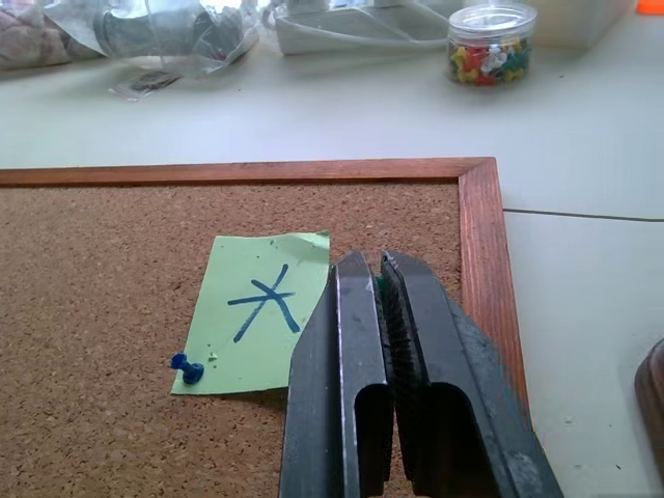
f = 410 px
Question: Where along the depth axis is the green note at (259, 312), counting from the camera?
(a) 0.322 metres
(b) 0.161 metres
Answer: (b) 0.161 metres

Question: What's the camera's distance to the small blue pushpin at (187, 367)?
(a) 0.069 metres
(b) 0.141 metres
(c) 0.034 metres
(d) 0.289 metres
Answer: (b) 0.141 metres

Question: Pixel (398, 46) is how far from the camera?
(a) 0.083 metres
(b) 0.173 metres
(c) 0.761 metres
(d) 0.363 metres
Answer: (d) 0.363 metres

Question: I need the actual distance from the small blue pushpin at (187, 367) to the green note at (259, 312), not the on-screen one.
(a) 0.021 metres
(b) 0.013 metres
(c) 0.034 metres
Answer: (c) 0.034 metres

